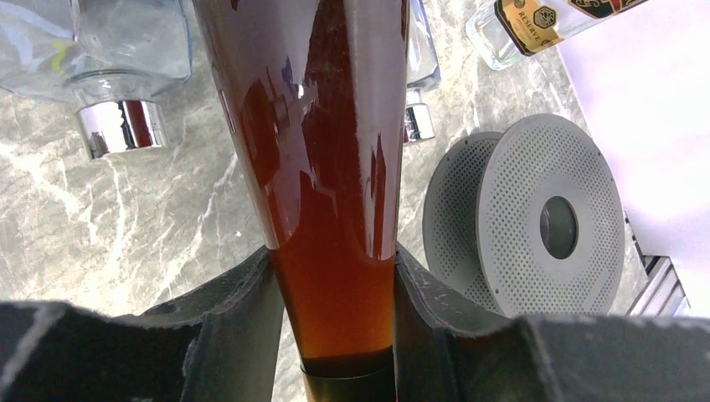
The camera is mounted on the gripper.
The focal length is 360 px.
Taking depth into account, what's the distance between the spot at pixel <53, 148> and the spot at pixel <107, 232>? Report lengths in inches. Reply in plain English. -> The vector from the spot at pixel <53, 148> to the spot at pixel <107, 232> has a length of 2.2 inches.
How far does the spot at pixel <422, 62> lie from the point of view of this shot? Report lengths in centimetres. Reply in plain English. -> In camera coordinates, the spot at pixel <422, 62> has a depth of 20.8 centimetres.
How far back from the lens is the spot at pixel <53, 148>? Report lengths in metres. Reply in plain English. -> From the viewpoint of this photo, the spot at pixel <53, 148> is 0.205 metres away.
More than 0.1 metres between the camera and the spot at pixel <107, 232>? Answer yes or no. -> yes
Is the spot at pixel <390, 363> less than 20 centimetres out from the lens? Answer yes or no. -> yes
